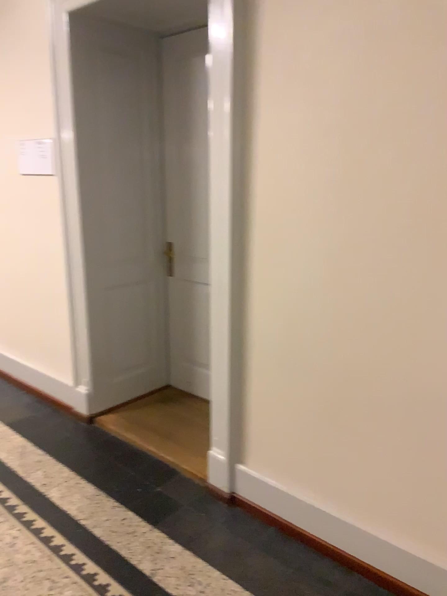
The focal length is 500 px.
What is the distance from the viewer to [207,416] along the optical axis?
3002 mm

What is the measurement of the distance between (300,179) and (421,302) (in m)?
0.63

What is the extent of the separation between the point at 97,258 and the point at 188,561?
1751mm

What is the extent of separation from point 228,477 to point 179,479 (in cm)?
30

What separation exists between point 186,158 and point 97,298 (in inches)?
39.5

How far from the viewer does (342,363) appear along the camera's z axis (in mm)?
1872

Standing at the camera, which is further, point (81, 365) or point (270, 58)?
point (81, 365)

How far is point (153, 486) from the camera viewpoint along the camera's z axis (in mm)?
2449

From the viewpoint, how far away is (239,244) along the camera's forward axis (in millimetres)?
2064

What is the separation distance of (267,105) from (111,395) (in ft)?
6.99

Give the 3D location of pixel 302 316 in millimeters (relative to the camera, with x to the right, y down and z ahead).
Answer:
(316, 99, 1953)

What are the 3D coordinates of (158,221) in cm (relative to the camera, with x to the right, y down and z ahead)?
(-43, -47, 331)

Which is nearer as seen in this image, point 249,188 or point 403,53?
point 403,53

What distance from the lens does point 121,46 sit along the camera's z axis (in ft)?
9.64

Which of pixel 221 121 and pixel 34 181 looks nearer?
pixel 221 121

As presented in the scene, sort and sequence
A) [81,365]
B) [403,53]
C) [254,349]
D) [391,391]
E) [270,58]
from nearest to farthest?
[403,53]
[391,391]
[270,58]
[254,349]
[81,365]

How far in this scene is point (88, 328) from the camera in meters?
2.99

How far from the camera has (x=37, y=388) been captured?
3.47 metres

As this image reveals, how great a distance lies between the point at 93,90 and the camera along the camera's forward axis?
9.26 ft

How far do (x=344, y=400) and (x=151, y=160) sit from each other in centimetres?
204

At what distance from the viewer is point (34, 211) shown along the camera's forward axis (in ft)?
10.8

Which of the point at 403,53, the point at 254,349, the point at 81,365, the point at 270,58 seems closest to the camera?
the point at 403,53

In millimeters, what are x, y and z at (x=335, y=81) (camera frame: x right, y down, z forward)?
(392, -731, 1724)
